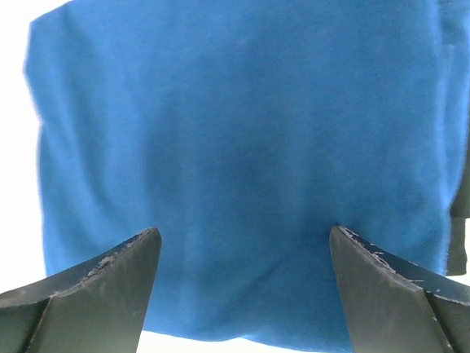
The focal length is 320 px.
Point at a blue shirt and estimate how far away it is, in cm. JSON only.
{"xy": [245, 121], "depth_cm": 16.6}
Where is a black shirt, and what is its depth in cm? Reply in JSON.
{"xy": [467, 180], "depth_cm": 18.5}
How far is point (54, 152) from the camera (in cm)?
19.4
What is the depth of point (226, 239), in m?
0.170
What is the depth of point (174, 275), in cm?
17.8
